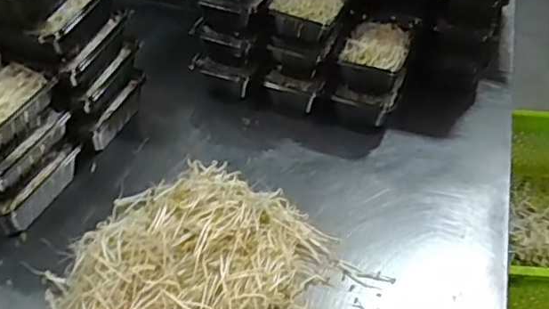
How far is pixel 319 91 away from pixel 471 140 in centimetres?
27.5

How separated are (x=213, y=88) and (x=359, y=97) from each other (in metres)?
0.27

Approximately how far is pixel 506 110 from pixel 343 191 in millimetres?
400

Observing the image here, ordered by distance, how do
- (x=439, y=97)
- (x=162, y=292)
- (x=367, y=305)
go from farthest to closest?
(x=439, y=97)
(x=367, y=305)
(x=162, y=292)

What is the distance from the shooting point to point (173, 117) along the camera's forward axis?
0.99 metres

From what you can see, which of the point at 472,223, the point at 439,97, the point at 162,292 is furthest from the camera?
the point at 439,97

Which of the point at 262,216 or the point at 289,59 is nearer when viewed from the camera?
the point at 262,216

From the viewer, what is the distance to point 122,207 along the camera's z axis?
0.81m

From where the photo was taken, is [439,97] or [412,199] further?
[439,97]

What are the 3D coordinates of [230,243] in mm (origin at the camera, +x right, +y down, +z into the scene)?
(-53, 110, 691)

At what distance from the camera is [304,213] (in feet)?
2.71

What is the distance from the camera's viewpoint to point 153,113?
0.99 metres

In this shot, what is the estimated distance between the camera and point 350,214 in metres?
0.84

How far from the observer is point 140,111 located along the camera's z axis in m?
0.99

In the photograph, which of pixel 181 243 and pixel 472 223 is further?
pixel 472 223

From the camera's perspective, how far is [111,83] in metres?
0.91

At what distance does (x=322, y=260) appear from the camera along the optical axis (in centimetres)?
76.8

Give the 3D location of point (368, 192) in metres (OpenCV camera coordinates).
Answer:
(0.148, 0.060, 0.872)

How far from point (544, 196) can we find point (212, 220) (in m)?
0.83

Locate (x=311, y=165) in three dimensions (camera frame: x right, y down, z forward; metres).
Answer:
(0.062, 0.018, 0.915)

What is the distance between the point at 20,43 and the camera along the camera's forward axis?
746mm

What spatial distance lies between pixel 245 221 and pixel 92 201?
27.4cm

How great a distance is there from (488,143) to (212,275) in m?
0.56
